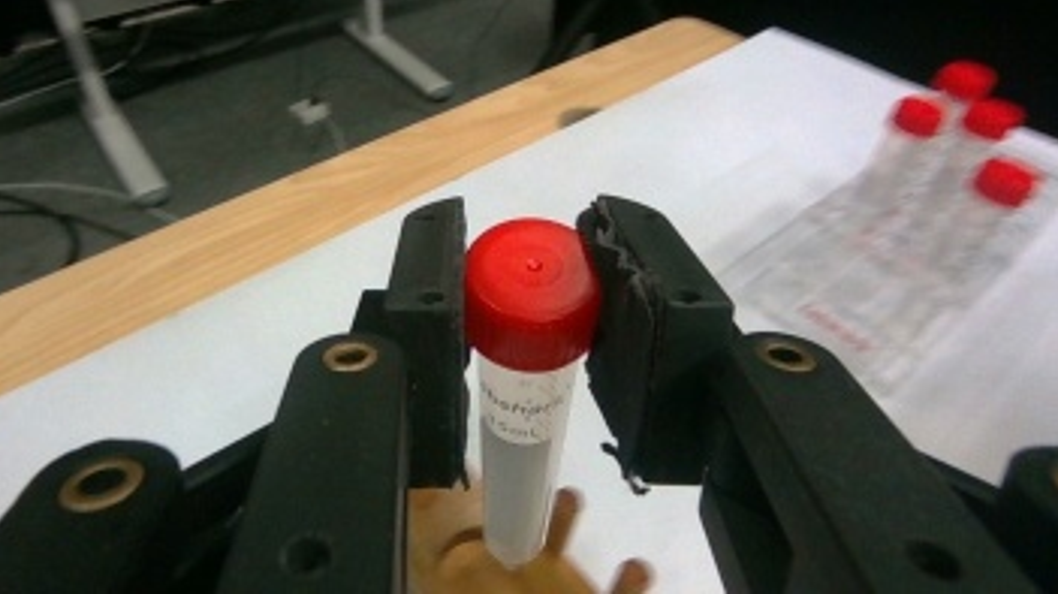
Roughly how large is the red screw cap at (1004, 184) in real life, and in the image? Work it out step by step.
Physical span ~ 1.9 cm
Endpoints: (995, 203), (1017, 160)
Apparent span = sqrt((1017 - 995)**2 + (203 - 160)**2) = 48 px
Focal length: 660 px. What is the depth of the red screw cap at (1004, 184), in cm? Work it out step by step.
Depth = focal length * physical span / apparent span = 660 * 1.9 / 48 = 26.1 cm
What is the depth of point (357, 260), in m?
0.392
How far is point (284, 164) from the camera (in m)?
1.484
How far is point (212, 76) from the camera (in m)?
1.782
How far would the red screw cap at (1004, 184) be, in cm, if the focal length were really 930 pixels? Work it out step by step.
Depth = focal length * physical span / apparent span = 930 * 1.9 / 48 = 36.8 cm
